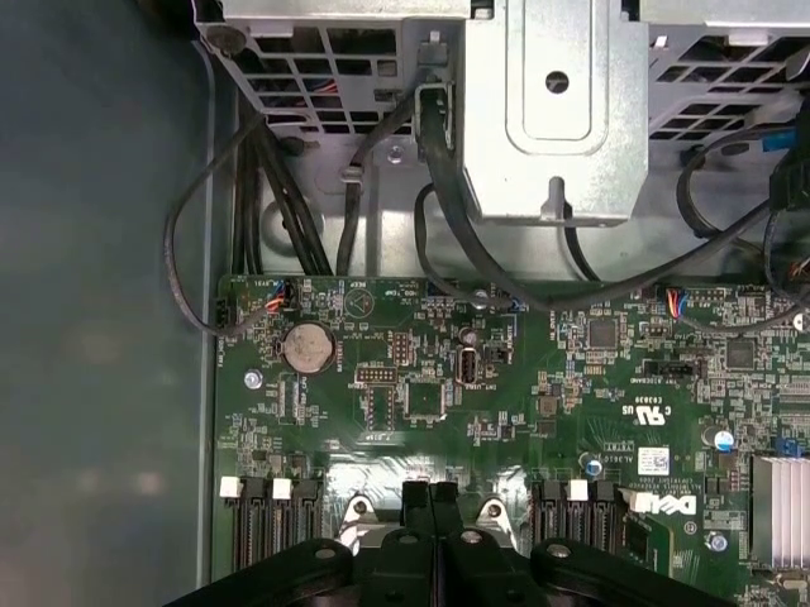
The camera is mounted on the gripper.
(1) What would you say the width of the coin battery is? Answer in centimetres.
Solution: 2.2 cm.
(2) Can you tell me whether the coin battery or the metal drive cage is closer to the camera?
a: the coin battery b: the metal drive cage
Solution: b
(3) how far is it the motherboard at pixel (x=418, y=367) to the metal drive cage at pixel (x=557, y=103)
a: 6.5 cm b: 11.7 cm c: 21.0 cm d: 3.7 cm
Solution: b
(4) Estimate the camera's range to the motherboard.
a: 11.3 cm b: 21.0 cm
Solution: b
